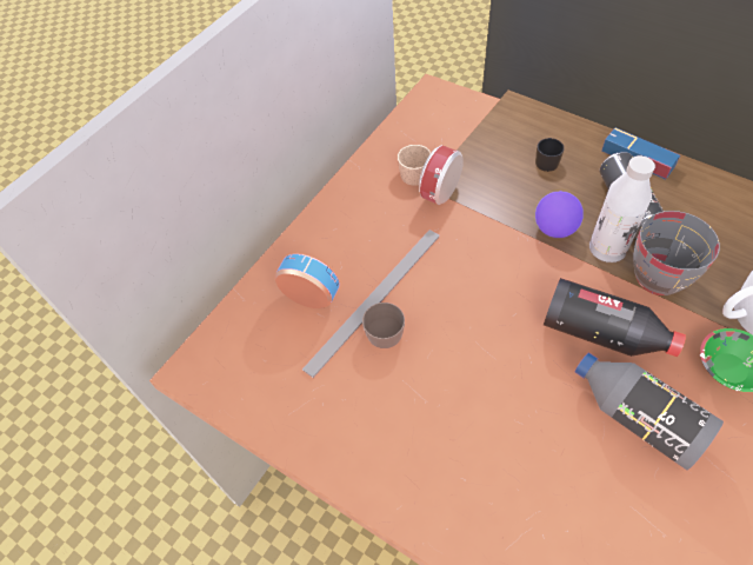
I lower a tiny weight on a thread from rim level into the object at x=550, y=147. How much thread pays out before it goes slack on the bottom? 3.3 cm.
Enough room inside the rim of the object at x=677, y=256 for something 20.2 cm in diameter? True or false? False.
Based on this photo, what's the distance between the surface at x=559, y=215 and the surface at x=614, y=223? 7.6 cm.
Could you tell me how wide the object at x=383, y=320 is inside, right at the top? 5.4 cm.
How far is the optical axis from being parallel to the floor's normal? 35°.
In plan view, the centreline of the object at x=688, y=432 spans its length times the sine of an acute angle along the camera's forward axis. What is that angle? 43°.
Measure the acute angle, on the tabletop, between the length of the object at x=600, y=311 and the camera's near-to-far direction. 59°.
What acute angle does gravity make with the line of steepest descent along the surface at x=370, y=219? 90°.
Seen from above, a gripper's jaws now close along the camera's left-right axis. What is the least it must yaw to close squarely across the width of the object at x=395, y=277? 43°.
